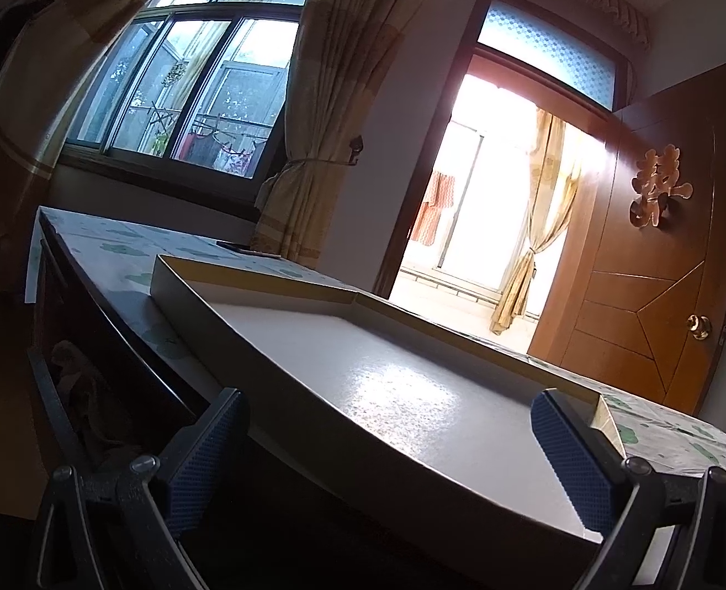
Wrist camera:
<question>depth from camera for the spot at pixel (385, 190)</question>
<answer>About 120.8cm.</answer>
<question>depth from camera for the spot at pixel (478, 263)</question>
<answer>About 269.5cm.</answer>
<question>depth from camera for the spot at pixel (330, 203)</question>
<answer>About 118.9cm.</answer>
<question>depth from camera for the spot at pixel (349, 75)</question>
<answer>About 107.5cm.</answer>
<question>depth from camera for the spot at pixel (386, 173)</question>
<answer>About 119.7cm.</answer>
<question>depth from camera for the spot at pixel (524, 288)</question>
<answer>About 263.7cm.</answer>
